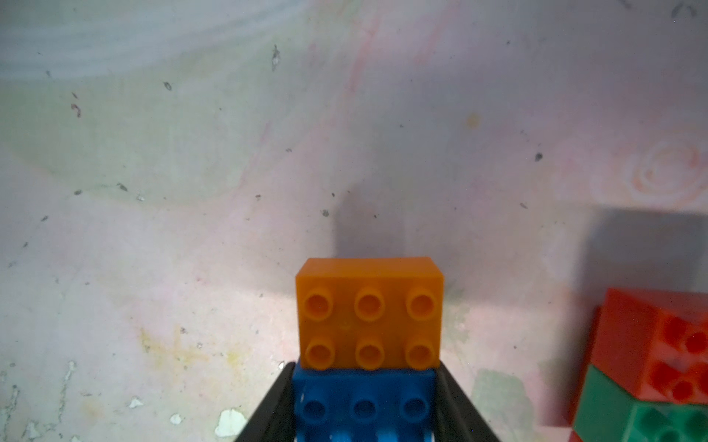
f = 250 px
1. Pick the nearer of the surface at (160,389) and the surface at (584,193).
The surface at (584,193).
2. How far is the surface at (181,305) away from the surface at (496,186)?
15.9 centimeters.
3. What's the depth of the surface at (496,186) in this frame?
10.9 centimeters.
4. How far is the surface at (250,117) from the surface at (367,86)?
5.1 centimeters.
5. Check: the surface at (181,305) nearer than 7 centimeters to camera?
No.
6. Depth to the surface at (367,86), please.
10.2 centimeters.
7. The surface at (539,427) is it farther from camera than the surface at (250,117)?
Yes.
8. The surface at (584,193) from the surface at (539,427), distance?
11.7 centimeters.
